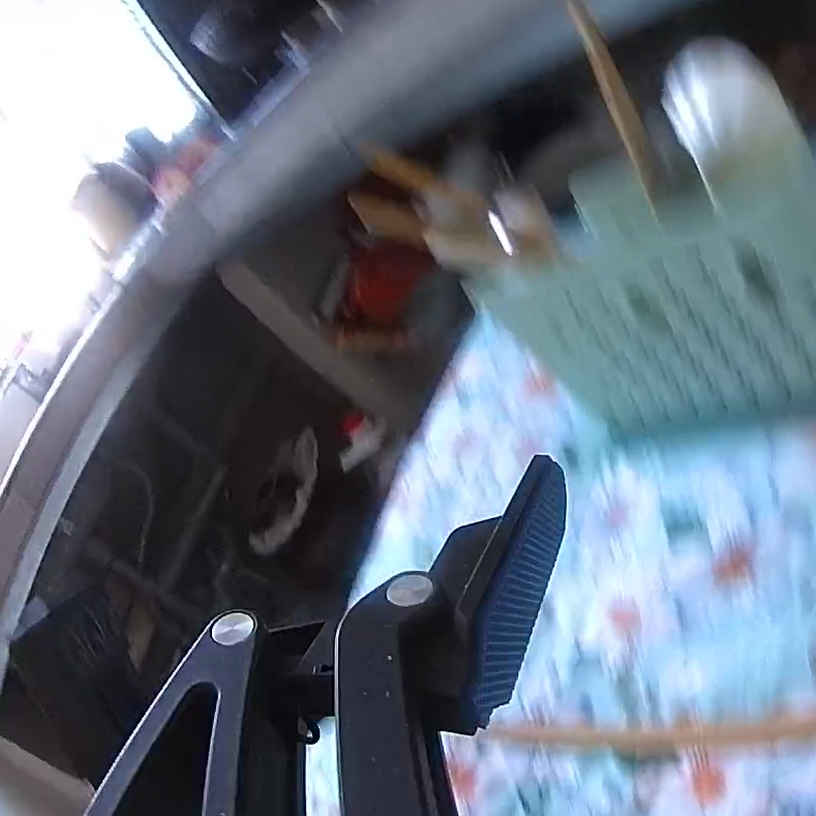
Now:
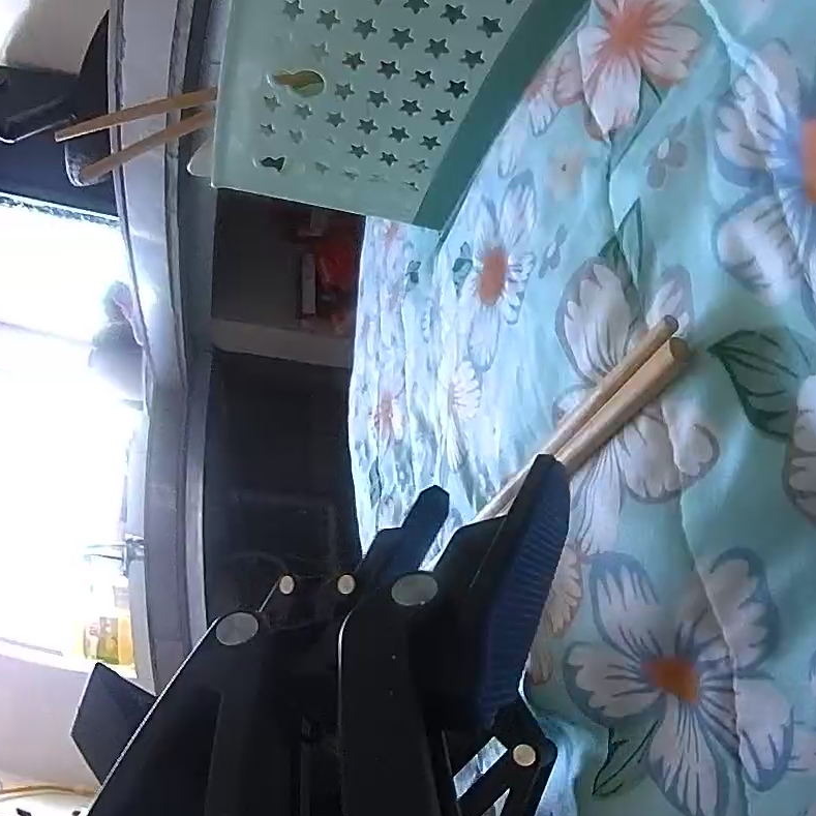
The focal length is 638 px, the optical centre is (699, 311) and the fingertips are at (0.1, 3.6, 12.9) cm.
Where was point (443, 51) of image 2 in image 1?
[770, 368]
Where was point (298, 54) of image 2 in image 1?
[660, 284]
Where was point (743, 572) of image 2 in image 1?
out of view
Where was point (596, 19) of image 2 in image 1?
out of view
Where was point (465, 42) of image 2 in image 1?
[789, 374]
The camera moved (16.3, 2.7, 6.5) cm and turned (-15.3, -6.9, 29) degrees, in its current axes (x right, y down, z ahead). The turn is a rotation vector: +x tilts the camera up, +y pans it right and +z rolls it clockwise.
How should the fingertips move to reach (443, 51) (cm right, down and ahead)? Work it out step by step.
In image 1: (770, 368)
Lens distortion: too large to triangulate
Depth by eye ≈ 23.3 cm
Right of the camera ≈ -10.6 cm
Down from the camera ≈ -10.8 cm
From the fingertips = (right, down, depth) − fingertips = (-10.6, -10.8, 23.3) − (0.1, 3.6, 12.9) = (-10.7, -14.4, 10.4) cm
Would closing now pinch that exact spot? no
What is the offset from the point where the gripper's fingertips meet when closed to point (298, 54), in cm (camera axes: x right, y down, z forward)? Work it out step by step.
In image 1: (660, 284)
Lens distortion: too large to triangulate
Depth by eye ≈ 20.9 cm
Right of the camera ≈ -16.5 cm
Down from the camera ≈ -10.6 cm
From the fingertips = (right, down, depth) − fingertips = (-16.5, -10.6, 20.9) − (0.1, 3.6, 12.9) = (-16.6, -14.2, 8.0) cm
Would closing now pinch that exact spot? no
